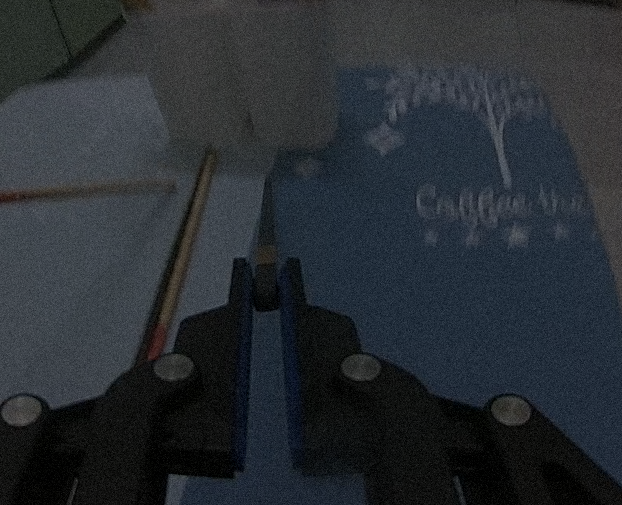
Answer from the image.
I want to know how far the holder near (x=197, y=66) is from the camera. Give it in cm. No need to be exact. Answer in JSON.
{"answer_cm": 32}
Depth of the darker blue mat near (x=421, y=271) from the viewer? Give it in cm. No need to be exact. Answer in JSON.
{"answer_cm": 28}
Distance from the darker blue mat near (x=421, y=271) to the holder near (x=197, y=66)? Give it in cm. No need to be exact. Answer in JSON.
{"answer_cm": 21}
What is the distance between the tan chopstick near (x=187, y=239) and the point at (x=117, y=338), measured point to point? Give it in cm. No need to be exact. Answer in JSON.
{"answer_cm": 8}
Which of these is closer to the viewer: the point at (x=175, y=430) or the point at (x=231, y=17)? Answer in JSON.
{"answer": "point at (x=175, y=430)"}
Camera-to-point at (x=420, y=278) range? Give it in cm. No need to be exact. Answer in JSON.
{"answer_cm": 28}
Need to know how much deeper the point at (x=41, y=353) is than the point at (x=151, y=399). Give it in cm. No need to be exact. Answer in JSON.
{"answer_cm": 19}
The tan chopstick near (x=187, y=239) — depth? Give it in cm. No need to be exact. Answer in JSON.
{"answer_cm": 31}
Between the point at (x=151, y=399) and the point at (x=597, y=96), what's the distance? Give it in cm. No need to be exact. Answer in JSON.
{"answer_cm": 150}
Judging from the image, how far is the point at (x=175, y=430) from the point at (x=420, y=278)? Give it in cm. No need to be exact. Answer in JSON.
{"answer_cm": 22}
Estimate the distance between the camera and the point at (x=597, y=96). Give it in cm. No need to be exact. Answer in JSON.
{"answer_cm": 120}
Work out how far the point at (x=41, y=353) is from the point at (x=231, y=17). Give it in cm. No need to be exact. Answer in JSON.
{"answer_cm": 24}
